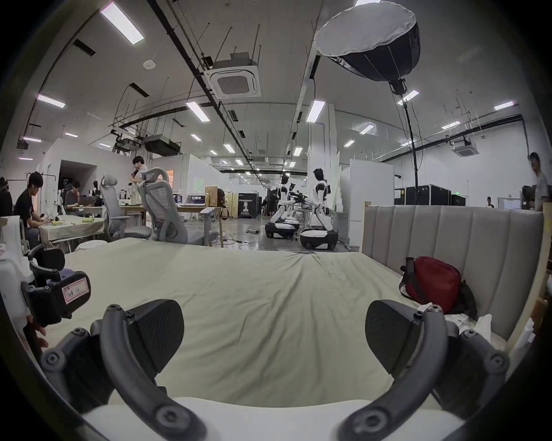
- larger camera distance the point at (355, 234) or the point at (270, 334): The point at (355, 234)
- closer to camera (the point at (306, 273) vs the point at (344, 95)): The point at (306, 273)
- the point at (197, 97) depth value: 3.63 m
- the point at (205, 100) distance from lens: 3.75 m
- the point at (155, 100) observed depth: 3.44 m
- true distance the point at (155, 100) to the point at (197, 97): 1.70 m
